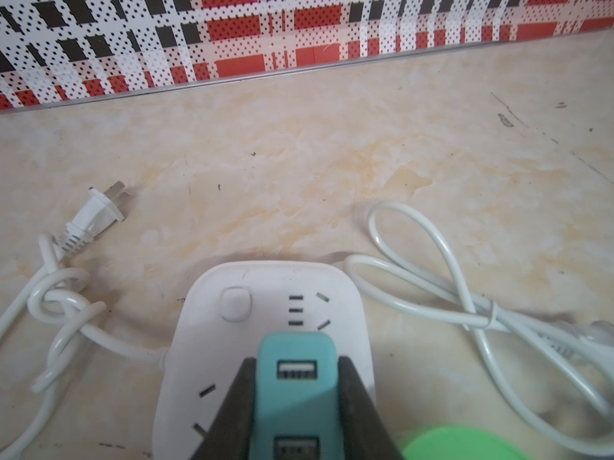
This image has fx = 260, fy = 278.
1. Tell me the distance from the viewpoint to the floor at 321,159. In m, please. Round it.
approximately 0.24 m
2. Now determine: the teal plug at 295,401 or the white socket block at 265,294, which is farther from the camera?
the white socket block
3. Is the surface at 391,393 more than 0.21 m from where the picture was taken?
no
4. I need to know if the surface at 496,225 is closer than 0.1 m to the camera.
no
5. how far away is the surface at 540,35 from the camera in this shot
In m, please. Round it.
approximately 0.44 m
